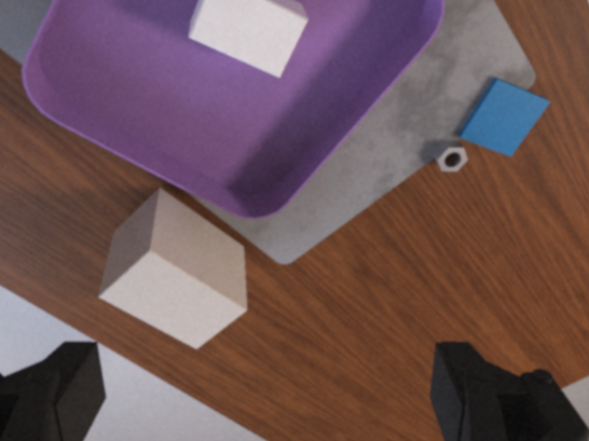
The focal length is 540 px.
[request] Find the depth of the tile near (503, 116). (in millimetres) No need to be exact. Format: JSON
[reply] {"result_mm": 488}
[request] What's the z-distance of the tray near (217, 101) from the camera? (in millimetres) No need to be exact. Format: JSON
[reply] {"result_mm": 453}
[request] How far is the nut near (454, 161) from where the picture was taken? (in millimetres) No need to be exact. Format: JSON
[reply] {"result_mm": 511}
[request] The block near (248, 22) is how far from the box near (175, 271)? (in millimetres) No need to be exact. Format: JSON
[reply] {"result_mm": 203}
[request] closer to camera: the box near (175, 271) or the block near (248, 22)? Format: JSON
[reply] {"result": "block"}
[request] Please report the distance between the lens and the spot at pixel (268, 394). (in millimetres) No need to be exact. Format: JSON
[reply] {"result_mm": 711}
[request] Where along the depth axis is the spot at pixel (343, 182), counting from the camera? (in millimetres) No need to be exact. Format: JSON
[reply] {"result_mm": 520}
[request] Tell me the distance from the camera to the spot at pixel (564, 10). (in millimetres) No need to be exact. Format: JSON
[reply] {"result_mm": 441}
